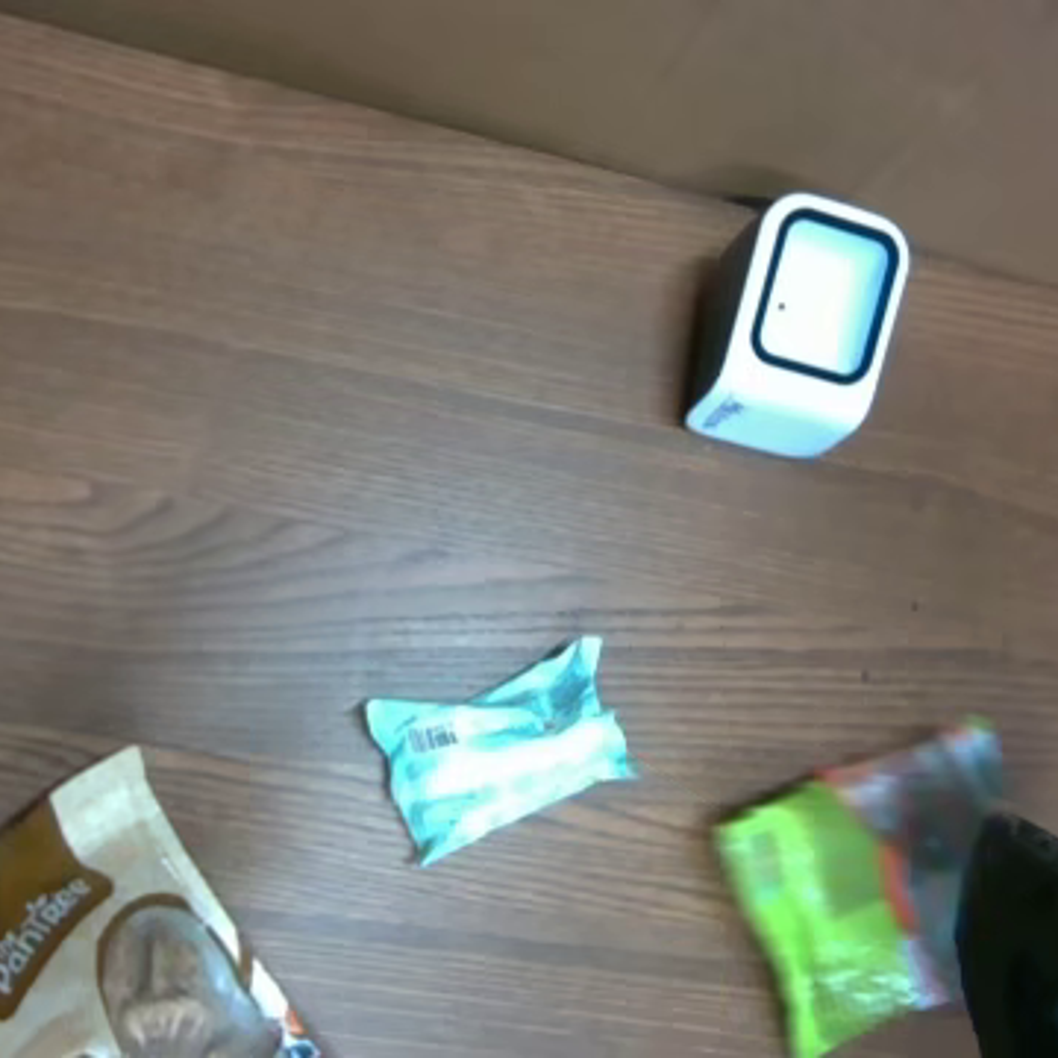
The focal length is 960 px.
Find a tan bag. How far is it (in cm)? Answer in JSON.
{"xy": [101, 968], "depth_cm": 40.4}
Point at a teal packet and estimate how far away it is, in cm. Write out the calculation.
Location: (492, 753)
Endpoints: (390, 784), (616, 717)
Size in pixels = √((616 − 390)² + (784 − 717)²) = 236 px
Real size ≈ 12.5 cm
Distance from the camera = focal length × real size / size in pixels = 960 × 12.5 / 236 = 50.8 cm
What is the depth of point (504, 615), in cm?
51.9
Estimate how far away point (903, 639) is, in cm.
56.8
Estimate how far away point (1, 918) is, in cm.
39.8
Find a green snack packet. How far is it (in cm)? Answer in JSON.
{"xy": [844, 853], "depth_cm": 52.6}
